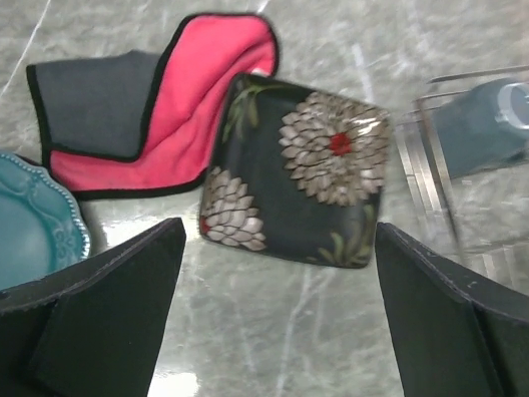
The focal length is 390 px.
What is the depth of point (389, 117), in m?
0.462
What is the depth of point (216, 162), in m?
0.413
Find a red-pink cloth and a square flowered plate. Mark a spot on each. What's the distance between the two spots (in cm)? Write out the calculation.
Red-pink cloth: pixel (216, 47), depth ≈ 43.3 cm
Square flowered plate: pixel (294, 184), depth ≈ 44.2 cm
Gap across the image ≈ 17.4 cm
Depth gap = 44.2 - 43.3 = 0.9 cm
Total distance = sqrt(gap across the image^2 + depth gap^2) = sqrt(17.4^2 + 0.9^2) = 17.4 cm
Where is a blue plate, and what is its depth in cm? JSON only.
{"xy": [31, 233], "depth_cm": 36.6}
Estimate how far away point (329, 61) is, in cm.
49.2
